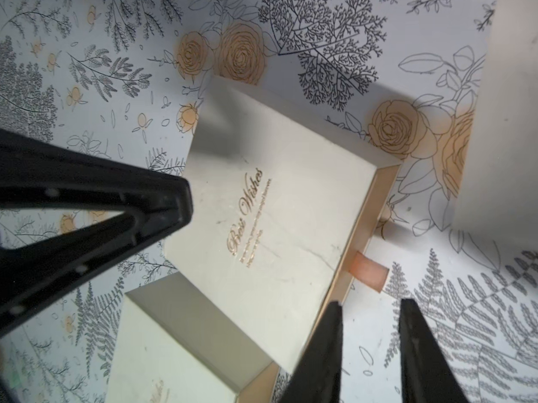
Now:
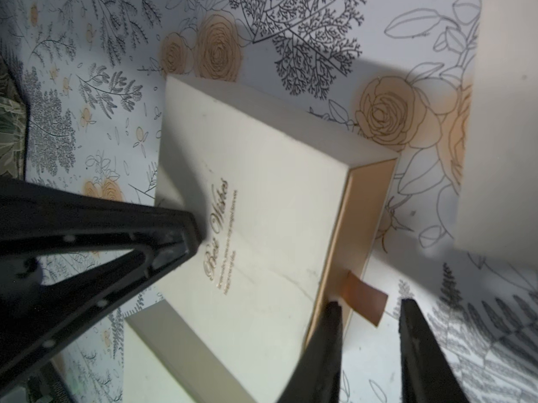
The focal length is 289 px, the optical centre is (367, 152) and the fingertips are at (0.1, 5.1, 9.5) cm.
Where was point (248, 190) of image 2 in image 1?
[282, 180]
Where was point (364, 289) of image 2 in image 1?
[369, 265]
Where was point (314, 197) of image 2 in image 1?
[344, 188]
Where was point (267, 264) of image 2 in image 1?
[294, 241]
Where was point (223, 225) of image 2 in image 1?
[252, 208]
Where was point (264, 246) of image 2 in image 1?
[292, 226]
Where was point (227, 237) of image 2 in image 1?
[255, 218]
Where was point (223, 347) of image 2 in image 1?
[243, 312]
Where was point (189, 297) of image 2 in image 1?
[208, 270]
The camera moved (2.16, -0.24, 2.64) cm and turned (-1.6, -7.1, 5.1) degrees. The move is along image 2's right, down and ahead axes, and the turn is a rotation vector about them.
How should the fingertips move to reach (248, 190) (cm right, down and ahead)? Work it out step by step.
Same point in image 1: (282, 180)
Lens distortion: small
Without the rotation = (282, 180) rotated by (1.6, 7.1, -5.1) degrees = (322, 177)
Shift in x = 322 − 248 = 74 px
Pixels from centre = 322 − 367 = -45 px
Depth = (focal length × move right − pixels from centre × move ahead) ÷ shift = (289 × 2.16 − (-45) × 2.64) ÷ 74 = (624.24 − (-118.8)) ÷ 74 = 743.04 ÷ 74 = 10.0 cm
Right of the camera = (x − centre x) × depth ÷ focal length = (248 − 367) × 10.0 ÷ 289 = -4.1 cm
Down from the camera = (y − centre y) × depth ÷ focal length = (190 − 152) × 10.0 ÷ 289 = 1.3 cm
From the fingertips = (right, down, depth) − fingertips = (-4.1, 1.3, 10.0) − (0.1, 5.1, 9.5) = (-4.2, -3.8, 0.5) cm
Would closing now pinch that exact spot? no
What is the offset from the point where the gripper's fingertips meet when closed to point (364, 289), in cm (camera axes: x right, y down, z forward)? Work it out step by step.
Same point in image 1: (369, 265)
Lens distortion: small
Without the rotation = (369, 265) rotated by (1.6, 7.1, -5.1) degrees = (415, 255)
Shift in x = 415 − 364 = 51 px
Pixels from centre = 415 − 367 = 48 px
Depth = (focal length × move right − pixels from centre × move ahead) ÷ shift = (289 × 2.16 − 48 × 2.64) ÷ 51 = (624.24 − 126.72) ÷ 51 = 497.52 ÷ 51 = 9.8 cm
Right of the camera ≈ -0.1 cm
Down from the camera ≈ 4.3 cm
From the fingertips = (right, down, depth) − fingertips = (-0.1, 4.3, 9.8) − (0.1, 5.1, 9.5) = (-0.2, -0.8, 0.3) cm
Would closing now pinch that exact spot? maybe
